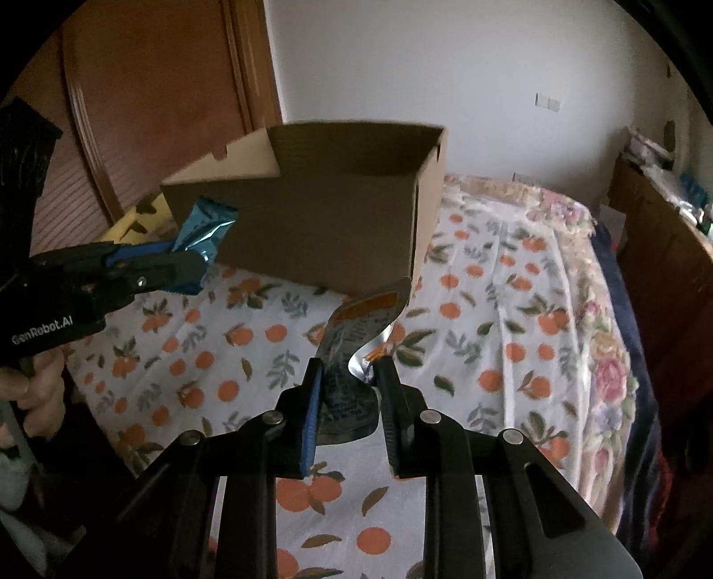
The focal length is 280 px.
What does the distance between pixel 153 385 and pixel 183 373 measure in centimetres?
3.9

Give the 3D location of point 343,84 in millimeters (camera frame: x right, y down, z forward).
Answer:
(-39, -1521, 1551)

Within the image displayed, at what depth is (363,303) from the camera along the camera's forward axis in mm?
139

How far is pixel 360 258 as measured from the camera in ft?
0.754

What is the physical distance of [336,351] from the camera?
4.82 inches

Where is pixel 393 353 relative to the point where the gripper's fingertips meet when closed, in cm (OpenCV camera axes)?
(3.5, 1.2, 9.2)

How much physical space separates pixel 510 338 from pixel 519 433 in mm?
179

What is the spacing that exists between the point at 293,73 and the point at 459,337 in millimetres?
2278

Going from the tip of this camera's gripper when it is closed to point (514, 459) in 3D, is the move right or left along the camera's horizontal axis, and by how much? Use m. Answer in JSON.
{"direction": "right", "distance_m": 0.044}

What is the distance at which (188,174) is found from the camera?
0.297 metres

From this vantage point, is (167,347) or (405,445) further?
(167,347)

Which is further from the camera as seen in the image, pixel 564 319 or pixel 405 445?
pixel 564 319

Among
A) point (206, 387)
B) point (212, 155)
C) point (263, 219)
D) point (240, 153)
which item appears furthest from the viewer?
point (240, 153)

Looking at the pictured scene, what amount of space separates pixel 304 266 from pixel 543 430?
0.854ft

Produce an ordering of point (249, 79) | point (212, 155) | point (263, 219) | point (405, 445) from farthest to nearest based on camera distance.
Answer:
point (249, 79) > point (212, 155) > point (263, 219) > point (405, 445)

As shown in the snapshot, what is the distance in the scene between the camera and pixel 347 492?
0.145 metres

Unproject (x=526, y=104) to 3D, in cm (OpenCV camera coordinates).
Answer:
(113.2, -121.8, 114.5)

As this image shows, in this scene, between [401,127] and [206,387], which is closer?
[206,387]

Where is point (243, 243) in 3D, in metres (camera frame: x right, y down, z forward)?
(-0.115, -0.056, 0.278)

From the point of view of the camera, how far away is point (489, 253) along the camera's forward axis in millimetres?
303

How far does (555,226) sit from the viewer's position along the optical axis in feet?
2.555

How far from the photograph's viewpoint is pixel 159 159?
680mm

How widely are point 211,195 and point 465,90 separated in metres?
1.829

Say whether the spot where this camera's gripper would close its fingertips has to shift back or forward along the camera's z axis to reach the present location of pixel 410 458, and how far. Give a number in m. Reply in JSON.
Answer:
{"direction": "back", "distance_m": 0.063}

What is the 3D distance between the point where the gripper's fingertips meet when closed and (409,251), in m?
0.113

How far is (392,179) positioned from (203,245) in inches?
4.94

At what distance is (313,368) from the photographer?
0.110 metres
